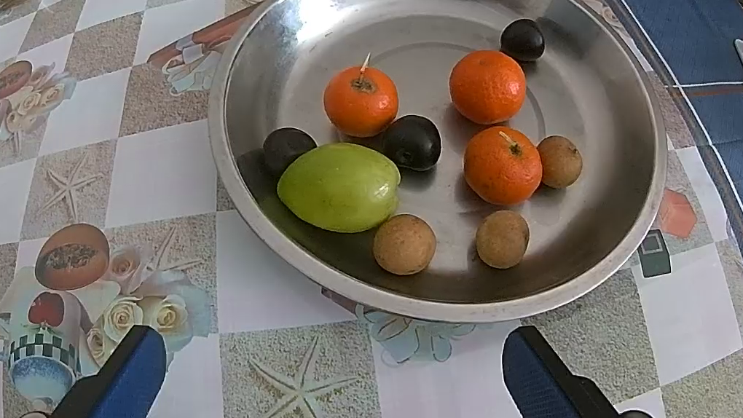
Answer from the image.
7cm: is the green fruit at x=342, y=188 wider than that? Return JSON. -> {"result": false}
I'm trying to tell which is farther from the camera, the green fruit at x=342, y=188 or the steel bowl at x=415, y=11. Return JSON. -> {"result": "steel bowl"}
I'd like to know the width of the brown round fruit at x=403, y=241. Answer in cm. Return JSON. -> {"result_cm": 2.6}
